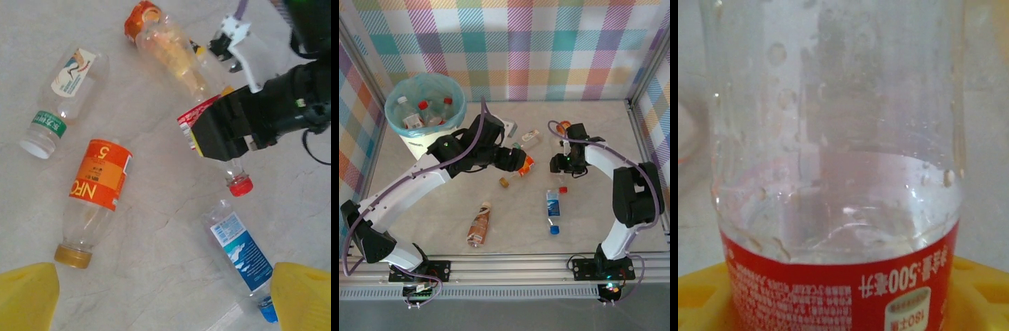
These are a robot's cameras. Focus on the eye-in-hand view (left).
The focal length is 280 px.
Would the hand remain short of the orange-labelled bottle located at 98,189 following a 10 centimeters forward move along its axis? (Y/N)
Y.

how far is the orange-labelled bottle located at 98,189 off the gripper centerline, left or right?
7.4 centimeters to the left.

